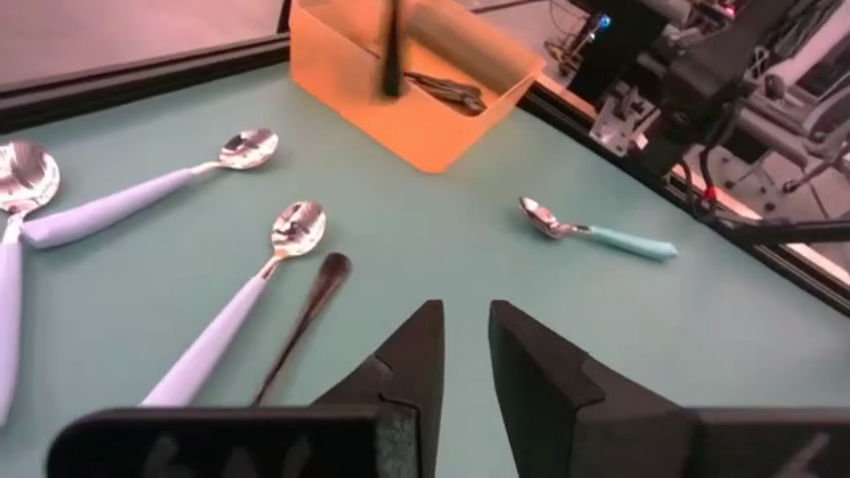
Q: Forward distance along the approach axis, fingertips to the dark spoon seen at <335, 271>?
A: 147 millimeters
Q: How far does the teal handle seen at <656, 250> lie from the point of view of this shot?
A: 422 millimeters
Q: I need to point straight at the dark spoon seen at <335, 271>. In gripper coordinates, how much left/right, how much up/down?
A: 68 millimeters to the left and 51 millimeters down
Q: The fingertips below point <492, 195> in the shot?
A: yes
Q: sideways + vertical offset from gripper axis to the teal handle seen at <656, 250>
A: 213 millimeters to the right and 95 millimeters down
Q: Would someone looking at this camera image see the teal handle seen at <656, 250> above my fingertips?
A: yes
